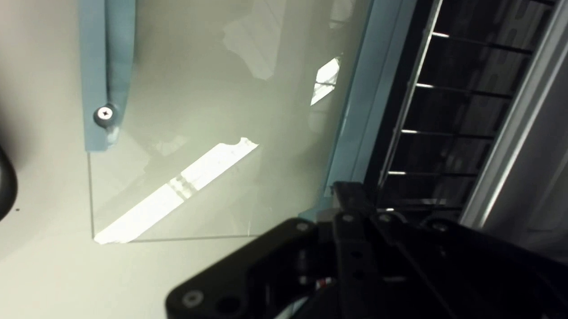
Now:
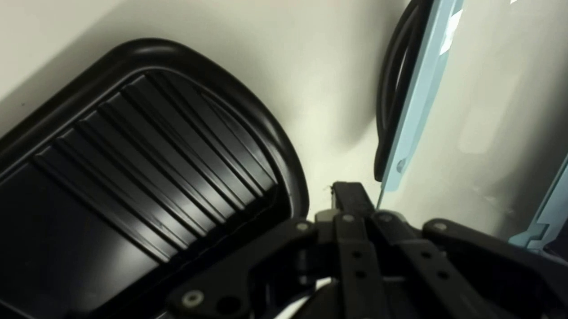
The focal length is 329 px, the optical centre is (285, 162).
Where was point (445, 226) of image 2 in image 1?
on the gripper
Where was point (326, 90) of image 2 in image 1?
[32, 24]
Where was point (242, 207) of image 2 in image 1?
out of view
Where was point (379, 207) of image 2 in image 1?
[91, 172]
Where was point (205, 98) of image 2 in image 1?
out of view
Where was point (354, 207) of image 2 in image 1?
on the gripper
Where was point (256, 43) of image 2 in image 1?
out of view
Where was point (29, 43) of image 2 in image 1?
out of view
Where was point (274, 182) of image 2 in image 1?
out of view
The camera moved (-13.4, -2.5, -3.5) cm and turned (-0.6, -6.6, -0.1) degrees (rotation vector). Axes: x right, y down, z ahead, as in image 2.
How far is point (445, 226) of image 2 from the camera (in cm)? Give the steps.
Same point in image 1: it moves with the camera, so can't triangulate
Estimated depth ≈ 11.9 cm
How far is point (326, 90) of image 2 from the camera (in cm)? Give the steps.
Same point in image 1: (32, 24)
Lens distortion: small
With the camera's turn undone = (32, 24) rotated by (0.6, 6.6, 0.1) degrees = (87, 30)
Disparity in x = 87 - 326 = -239 px
Pixels from centre = 87 - 285 = -198 px
Depth = (focal length × move right - pixels from centre × move ahead) / disparity = (329 × (-13.4) - (-198) × (-3.5)) / (-239) = (-4408.6 - 693) / (-239) = -5101.6 / (-239) = 21.3 cm
